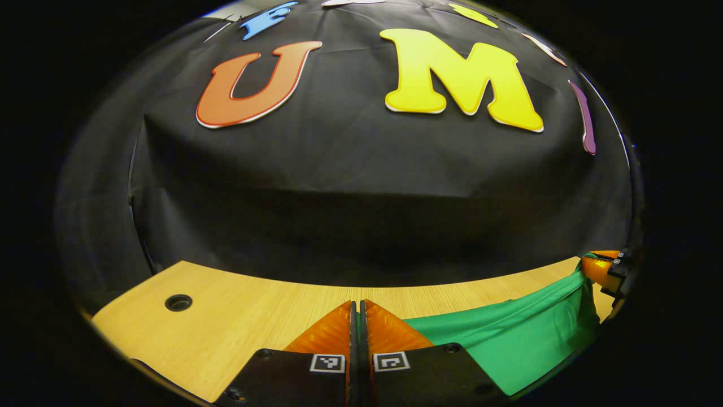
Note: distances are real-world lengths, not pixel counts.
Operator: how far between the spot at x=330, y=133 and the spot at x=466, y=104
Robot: approximately 24.4 centimeters
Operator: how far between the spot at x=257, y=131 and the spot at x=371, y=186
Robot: approximately 21.1 centimeters
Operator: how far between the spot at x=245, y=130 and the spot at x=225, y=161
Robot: approximately 7.4 centimeters
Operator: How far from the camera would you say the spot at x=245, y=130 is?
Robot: approximately 23.4 centimeters
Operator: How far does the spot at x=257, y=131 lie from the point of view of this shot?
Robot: approximately 23.4 centimeters
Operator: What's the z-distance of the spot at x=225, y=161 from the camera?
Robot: approximately 24.9 centimeters
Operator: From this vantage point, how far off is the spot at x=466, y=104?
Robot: approximately 22.8 centimeters
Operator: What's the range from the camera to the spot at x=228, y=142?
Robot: approximately 23.9 centimeters
